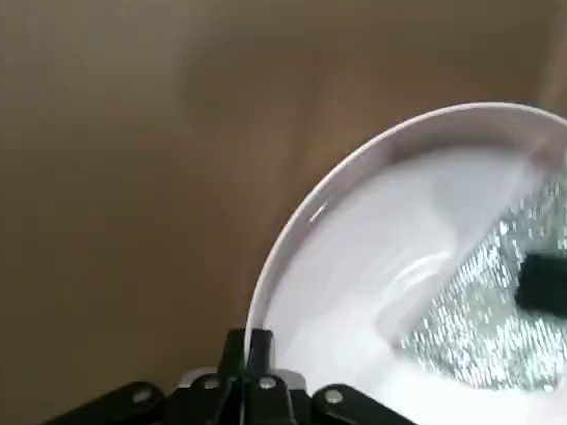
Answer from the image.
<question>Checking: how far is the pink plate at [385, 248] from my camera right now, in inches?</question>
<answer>6.4 in</answer>
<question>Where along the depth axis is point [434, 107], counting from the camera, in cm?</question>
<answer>16.0 cm</answer>
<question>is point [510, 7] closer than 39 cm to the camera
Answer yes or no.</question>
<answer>yes</answer>
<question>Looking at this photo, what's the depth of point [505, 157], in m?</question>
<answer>0.164 m</answer>
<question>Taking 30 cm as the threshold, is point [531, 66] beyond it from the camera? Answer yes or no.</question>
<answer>no</answer>
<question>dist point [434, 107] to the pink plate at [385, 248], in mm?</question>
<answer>59 mm</answer>
